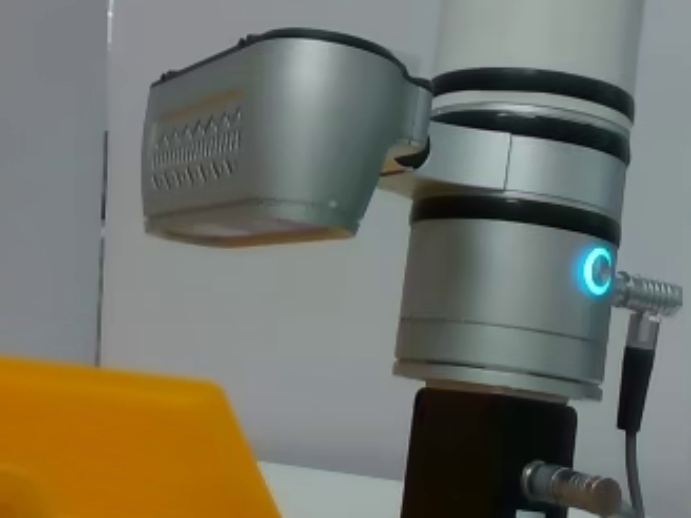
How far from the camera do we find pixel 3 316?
0.763 meters

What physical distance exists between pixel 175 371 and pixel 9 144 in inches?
7.96

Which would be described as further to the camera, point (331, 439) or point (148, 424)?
point (331, 439)

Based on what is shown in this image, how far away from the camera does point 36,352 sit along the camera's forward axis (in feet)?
2.644

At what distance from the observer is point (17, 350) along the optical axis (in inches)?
30.94

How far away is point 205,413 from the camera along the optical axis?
0.482m

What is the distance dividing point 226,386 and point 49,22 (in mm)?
264

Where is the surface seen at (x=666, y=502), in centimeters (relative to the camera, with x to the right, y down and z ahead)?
(20.1, 15.2, 80.7)

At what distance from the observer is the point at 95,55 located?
2.769 ft

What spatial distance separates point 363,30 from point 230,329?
216 mm

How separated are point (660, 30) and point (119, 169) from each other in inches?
14.22

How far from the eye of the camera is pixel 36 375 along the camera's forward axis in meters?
0.502

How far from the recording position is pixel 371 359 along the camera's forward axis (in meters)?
0.837

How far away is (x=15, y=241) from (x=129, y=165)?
0.118 m

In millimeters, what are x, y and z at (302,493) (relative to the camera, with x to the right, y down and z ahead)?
(-26, 140, 763)

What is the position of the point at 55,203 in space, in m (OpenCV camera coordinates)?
(-0.183, -0.035, 0.812)

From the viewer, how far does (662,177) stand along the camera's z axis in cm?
78.6

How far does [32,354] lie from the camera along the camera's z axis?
0.803m

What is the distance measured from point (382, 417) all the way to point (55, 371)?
37.1 cm

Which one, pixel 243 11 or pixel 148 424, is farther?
pixel 243 11
